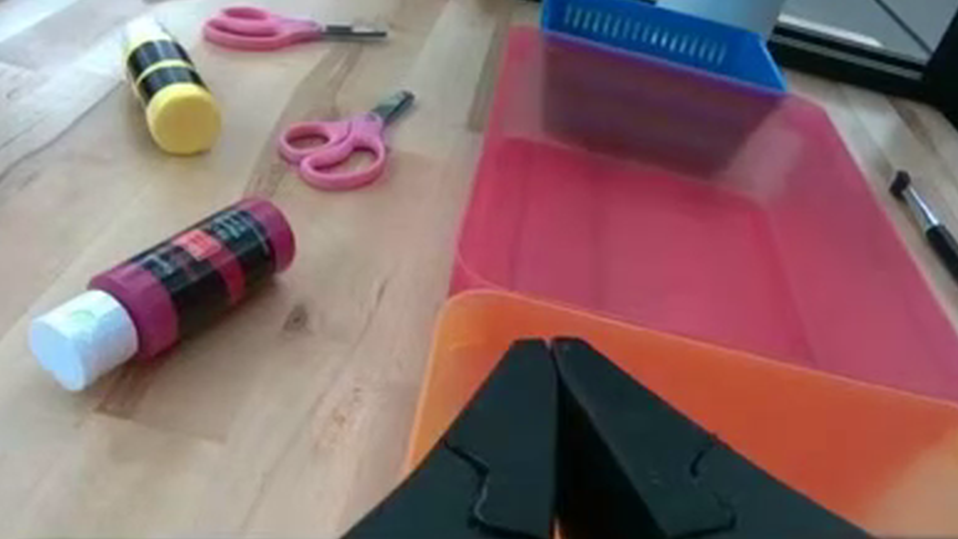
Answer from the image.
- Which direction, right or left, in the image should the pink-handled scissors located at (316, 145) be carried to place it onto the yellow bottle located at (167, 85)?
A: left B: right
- A
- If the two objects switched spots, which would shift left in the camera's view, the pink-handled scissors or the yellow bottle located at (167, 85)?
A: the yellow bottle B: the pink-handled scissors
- B
